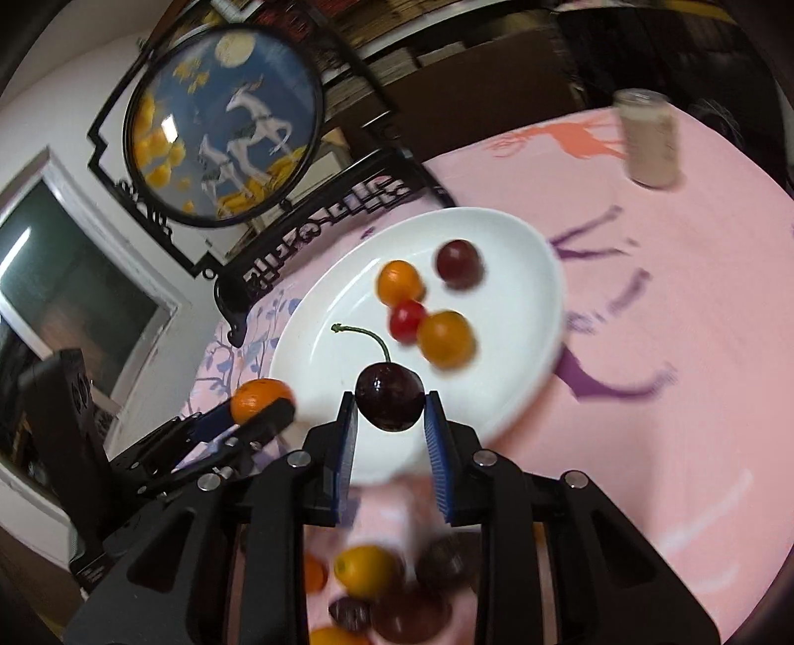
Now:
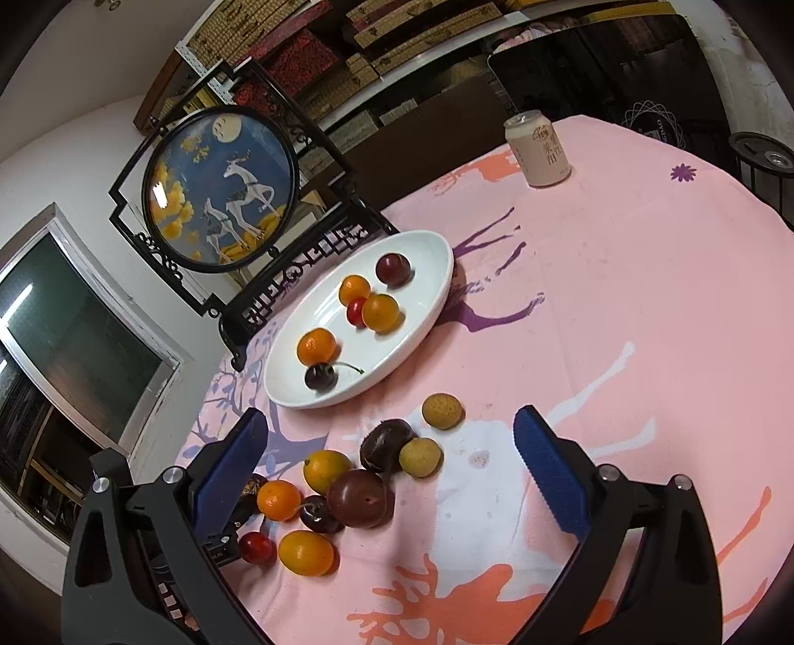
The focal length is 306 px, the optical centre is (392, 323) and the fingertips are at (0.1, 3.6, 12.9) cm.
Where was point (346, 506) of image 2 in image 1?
[401, 634]
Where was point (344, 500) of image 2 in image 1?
[399, 630]
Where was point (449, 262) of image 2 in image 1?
[556, 281]
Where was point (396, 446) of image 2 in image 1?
[473, 571]
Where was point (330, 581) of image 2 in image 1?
out of view
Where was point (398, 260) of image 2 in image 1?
[467, 252]
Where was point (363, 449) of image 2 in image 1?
[421, 559]
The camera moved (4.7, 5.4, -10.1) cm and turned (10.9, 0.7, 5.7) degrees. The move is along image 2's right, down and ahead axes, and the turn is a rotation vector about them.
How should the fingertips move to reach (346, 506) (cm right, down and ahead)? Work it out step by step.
Same point in image 1: (401, 634)
Lens distortion: too large to triangulate
Depth ~ 15.8 cm
Right of the camera ~ -2.8 cm
Down from the camera ~ 10.9 cm
Offset = (right, down, depth) - fingertips = (-2.8, 10.9, 15.8) - (0.1, 3.6, 12.9) = (-2.9, 7.3, 2.9) cm
Would the fingertips close on that exact spot? no
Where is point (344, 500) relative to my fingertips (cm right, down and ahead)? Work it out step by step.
Same point in image 1: (399, 630)
Lens distortion: too large to triangulate
Depth ~ 16.0 cm
Right of the camera ~ -2.9 cm
Down from the camera ~ 10.6 cm
Offset = (right, down, depth) - fingertips = (-2.9, 10.6, 16.0) - (0.1, 3.6, 12.9) = (-3.0, 7.0, 3.1) cm
Would the fingertips close on that exact spot? no
